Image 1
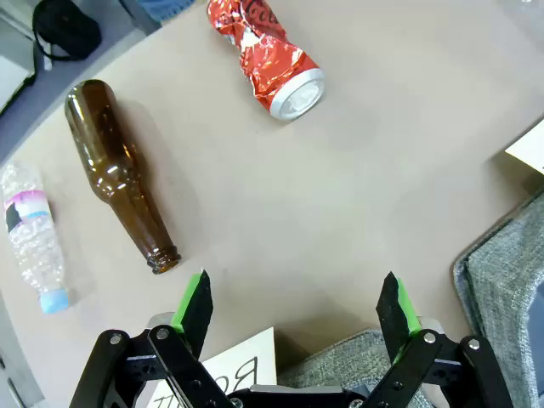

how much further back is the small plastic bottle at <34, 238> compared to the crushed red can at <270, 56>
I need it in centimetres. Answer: 3cm
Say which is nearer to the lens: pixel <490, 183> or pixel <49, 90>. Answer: pixel <490, 183>
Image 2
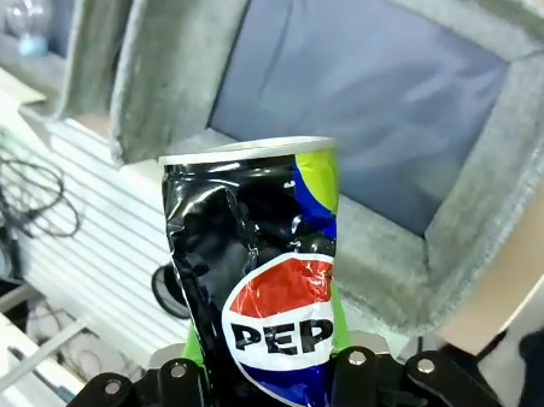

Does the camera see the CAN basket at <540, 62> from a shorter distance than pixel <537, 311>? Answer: yes
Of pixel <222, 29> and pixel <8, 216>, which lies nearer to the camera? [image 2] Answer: pixel <222, 29>
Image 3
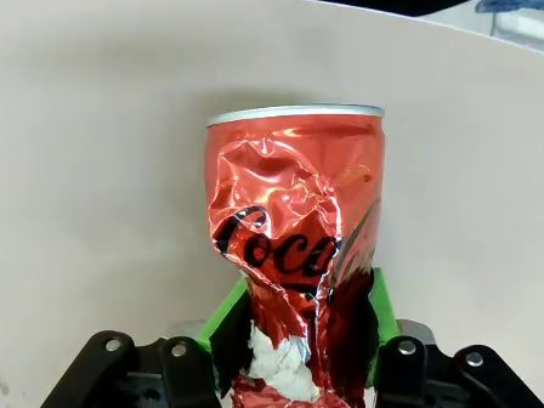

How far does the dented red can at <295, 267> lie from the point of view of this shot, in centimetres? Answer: 11cm
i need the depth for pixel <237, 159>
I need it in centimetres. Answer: 11cm
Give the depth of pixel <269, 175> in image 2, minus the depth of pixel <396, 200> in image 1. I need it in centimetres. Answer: -12cm
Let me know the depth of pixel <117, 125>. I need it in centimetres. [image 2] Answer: 32cm
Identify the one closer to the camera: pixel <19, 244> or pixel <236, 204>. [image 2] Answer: pixel <236, 204>
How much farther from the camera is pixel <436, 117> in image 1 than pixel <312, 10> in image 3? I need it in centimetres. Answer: 7cm
